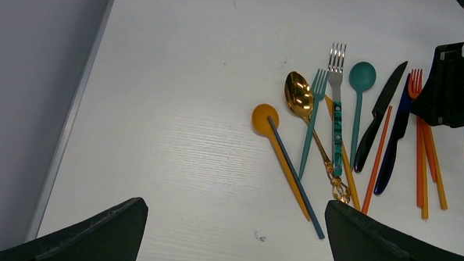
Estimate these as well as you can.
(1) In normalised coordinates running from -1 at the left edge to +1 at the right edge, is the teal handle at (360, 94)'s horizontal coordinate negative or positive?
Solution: Positive.
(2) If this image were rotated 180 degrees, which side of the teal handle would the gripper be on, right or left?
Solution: Right.
